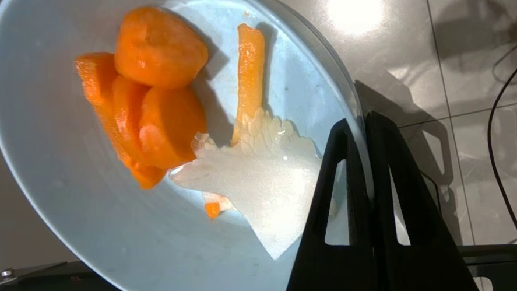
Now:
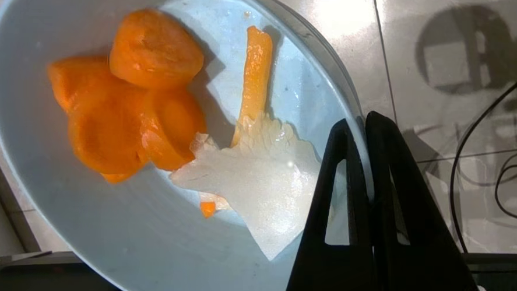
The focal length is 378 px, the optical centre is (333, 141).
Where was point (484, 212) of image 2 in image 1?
[515, 152]
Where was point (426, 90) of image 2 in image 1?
[466, 57]
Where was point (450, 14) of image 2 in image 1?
out of view
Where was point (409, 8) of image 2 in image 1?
out of view
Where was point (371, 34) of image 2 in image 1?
[422, 16]
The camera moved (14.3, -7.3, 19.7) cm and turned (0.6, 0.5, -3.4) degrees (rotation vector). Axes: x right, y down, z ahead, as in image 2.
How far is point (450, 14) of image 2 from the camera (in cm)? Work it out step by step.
Match in image 1: out of view, so can't triangulate
Estimated depth ~ 61.1 cm
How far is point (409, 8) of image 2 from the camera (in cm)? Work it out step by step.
Match in image 1: out of view, so can't triangulate
Estimated depth ~ 62.1 cm
